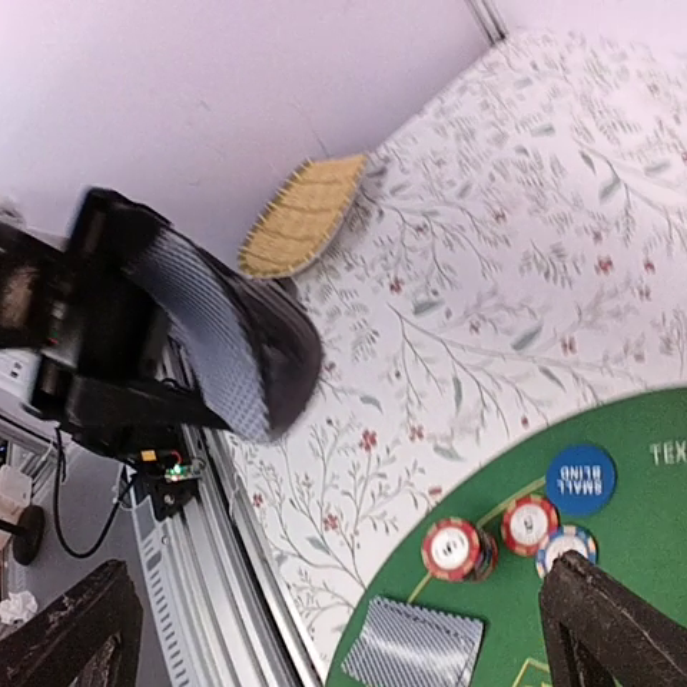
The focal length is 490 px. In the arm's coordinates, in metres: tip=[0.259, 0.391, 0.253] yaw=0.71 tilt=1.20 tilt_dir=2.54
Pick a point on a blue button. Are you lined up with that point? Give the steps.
Blue button: pixel (581, 473)
Where the gripper would land if it went straight down: (556, 622)
Offset right in the image ≈ 0.037 m
Offset up in the image ≈ 0.092 m
Image right, in the arm's axes = (cos(yaw), sin(yaw)) = (cos(0.71), sin(0.71)) = (0.758, 0.652)
Image up, in the arm's axes = (-sin(yaw), cos(yaw)) = (-0.652, 0.758)
Move = offset right × image right + offset up × image up = 0.037 × (0.758, 0.652) + 0.092 × (-0.652, 0.758) = (-0.032, 0.094) m
New position = tip + move = (0.259, 0.391) + (-0.032, 0.094) = (0.227, 0.485) m
Distance to move = √((-0.032)² + 0.094²) = 0.099 m
Lined up (within 0.02 m)? 0.099 ≥ 0.02, so no
